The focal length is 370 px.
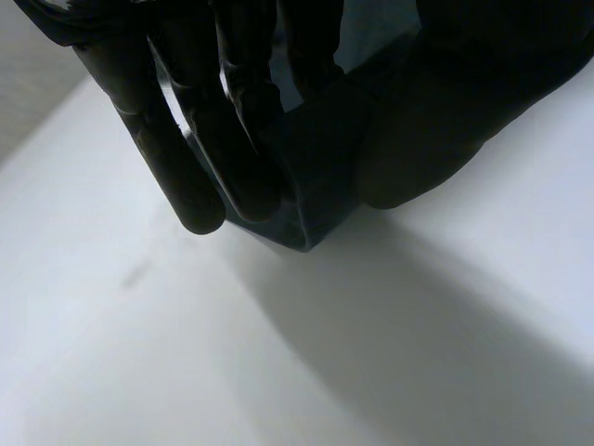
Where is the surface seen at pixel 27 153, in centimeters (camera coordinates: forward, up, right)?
(62.3, 12.5, -46.7)

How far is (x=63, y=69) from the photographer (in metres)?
0.647

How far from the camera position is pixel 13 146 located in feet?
2.146

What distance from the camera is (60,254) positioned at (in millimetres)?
406

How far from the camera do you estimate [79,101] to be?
2.069 ft

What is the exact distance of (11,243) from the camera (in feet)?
1.556

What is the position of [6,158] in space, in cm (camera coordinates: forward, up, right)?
(65.3, 12.2, -52.8)

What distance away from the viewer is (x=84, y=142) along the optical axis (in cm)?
53.2

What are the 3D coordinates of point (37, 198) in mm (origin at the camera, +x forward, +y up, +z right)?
(512, 39, -369)

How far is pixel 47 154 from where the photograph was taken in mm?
576

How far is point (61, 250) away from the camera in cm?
40.9

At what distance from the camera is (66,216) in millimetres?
443
